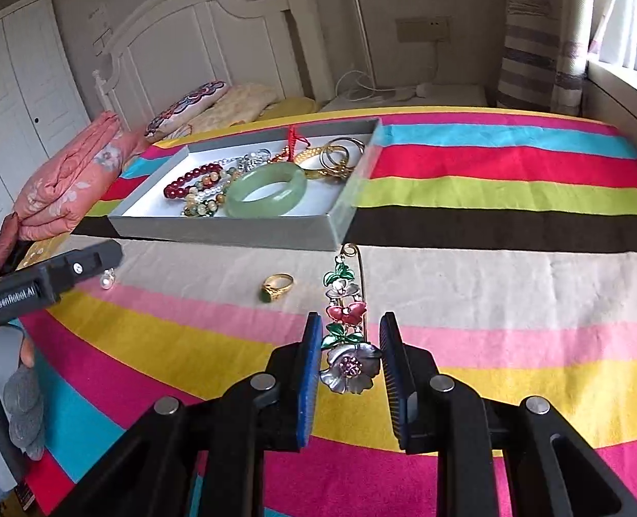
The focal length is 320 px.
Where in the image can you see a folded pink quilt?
(69, 179)

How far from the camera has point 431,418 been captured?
0.068 meters

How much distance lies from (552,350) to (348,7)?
1138 millimetres

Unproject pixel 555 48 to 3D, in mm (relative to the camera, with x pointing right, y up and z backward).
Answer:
(504, 457, -422)

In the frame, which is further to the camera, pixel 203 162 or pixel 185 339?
pixel 203 162

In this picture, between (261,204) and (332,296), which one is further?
(261,204)

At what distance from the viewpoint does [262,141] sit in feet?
1.233

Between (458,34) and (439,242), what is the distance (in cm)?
96.6

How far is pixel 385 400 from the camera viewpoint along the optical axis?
0.139 m

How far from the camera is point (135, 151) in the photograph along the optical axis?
1168mm

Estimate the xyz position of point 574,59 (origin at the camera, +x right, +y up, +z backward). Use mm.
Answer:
(397, 316, -295)

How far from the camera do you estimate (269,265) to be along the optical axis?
0.230 metres

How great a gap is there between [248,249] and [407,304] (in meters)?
0.134

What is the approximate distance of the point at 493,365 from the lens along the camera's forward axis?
5.23 inches

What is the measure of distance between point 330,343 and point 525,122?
366 mm

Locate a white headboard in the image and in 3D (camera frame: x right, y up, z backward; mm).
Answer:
(213,36), at (-463, 907, -1019)

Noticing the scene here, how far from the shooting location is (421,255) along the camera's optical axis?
0.199 meters

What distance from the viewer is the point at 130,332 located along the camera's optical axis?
0.710 ft

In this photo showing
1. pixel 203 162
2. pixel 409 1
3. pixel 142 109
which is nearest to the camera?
pixel 203 162
